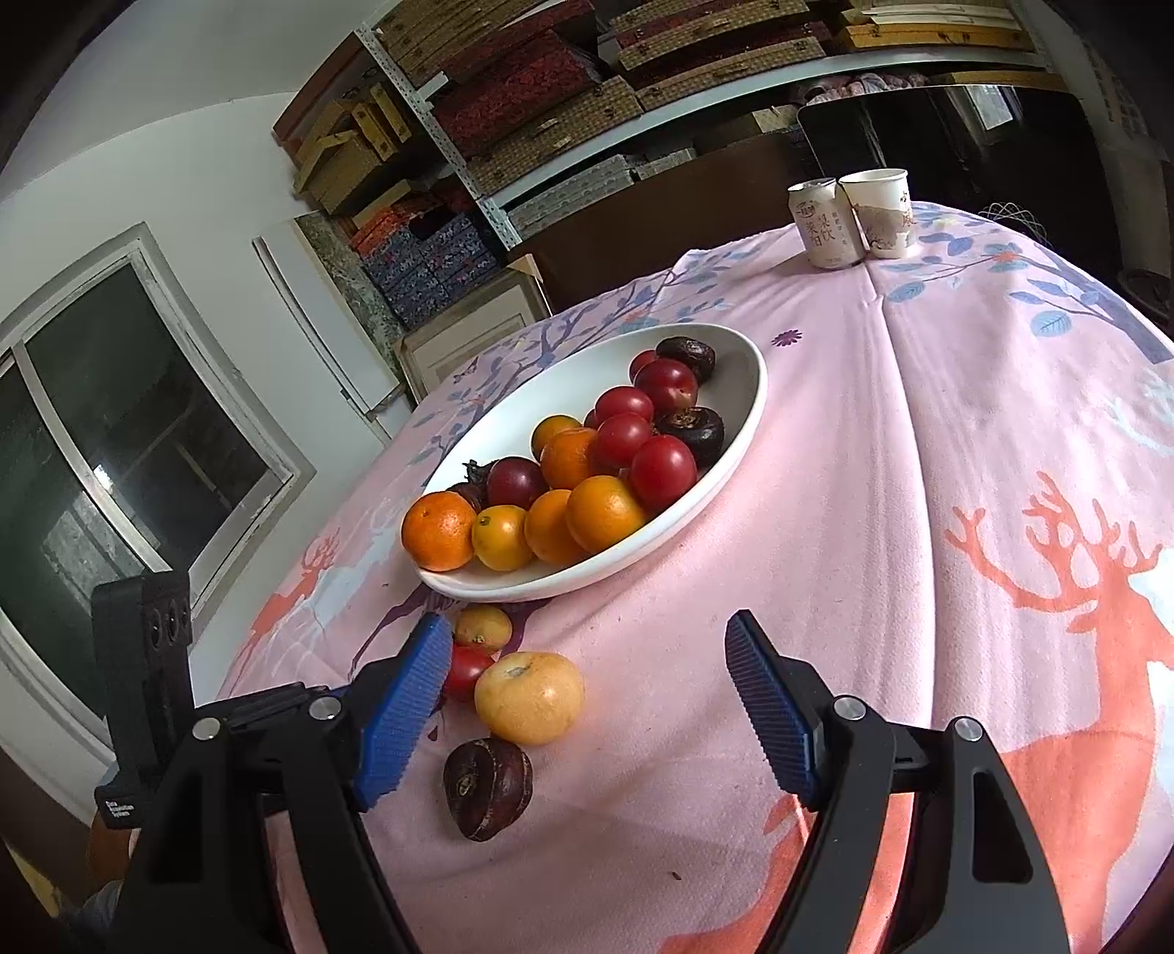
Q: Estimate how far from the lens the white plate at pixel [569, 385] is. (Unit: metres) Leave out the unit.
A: 0.381
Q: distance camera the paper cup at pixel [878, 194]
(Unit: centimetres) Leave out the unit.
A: 27.9
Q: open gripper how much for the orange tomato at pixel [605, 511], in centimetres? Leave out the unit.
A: 3.2
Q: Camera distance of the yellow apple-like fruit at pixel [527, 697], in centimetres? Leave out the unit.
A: 15.6
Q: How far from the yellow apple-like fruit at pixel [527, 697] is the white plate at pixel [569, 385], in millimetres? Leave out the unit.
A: 283
